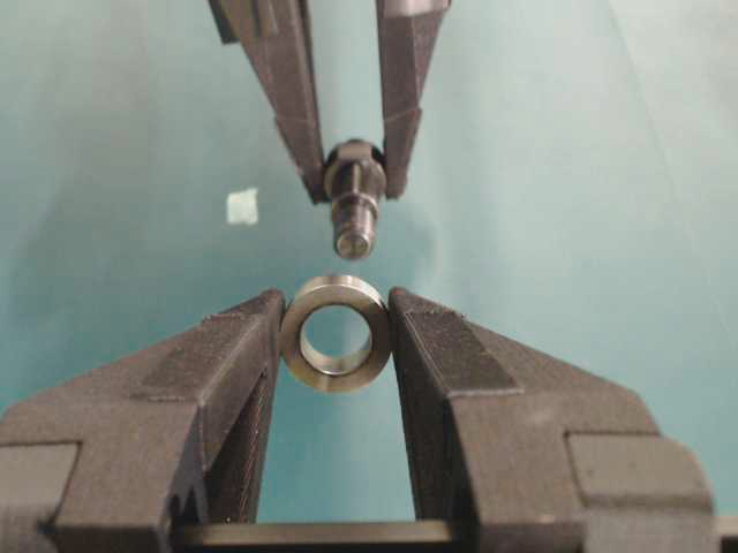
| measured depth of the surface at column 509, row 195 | 29.4 cm |
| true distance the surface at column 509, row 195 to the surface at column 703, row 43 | 14.0 cm |
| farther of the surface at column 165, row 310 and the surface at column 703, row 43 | the surface at column 703, row 43 |
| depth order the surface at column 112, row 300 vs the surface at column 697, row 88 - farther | the surface at column 697, row 88 |
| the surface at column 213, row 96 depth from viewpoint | 31.1 cm |
